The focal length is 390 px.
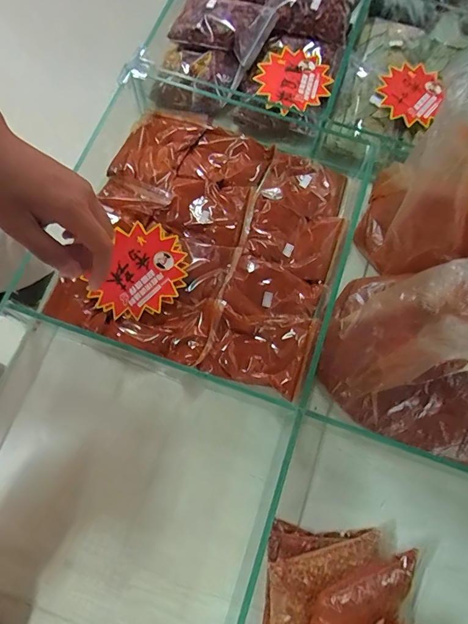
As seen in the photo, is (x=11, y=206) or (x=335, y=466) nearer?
(x=11, y=206)

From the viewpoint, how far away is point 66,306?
556mm

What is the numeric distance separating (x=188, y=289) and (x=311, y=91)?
0.397m

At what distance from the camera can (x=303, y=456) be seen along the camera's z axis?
0.516 meters

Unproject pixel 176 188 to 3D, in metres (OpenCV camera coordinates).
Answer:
(-0.090, -0.193, 0.609)

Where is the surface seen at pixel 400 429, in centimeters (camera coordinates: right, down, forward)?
(21.4, 15.1, 50.0)

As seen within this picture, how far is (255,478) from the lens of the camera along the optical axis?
19.96 inches

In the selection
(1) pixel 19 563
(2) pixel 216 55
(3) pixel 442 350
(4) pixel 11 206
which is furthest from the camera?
(2) pixel 216 55

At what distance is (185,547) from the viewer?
48.8 centimetres

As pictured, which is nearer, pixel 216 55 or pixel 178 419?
pixel 178 419

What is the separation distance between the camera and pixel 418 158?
0.465 meters

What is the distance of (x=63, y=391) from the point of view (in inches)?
20.71

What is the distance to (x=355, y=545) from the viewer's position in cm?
44.4

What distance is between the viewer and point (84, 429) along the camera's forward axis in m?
0.519

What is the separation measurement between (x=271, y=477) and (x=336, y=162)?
49.9 cm

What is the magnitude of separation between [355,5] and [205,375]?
2.332 feet

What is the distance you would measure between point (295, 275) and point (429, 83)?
39.4 centimetres

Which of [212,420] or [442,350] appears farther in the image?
[212,420]

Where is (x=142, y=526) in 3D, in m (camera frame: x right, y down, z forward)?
(-0.116, 0.273, 0.495)

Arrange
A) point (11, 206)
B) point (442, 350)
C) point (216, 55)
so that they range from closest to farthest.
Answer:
1. point (11, 206)
2. point (442, 350)
3. point (216, 55)

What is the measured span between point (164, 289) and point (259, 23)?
19.59 inches

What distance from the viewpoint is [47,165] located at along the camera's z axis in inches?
13.01

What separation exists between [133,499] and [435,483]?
0.398 metres
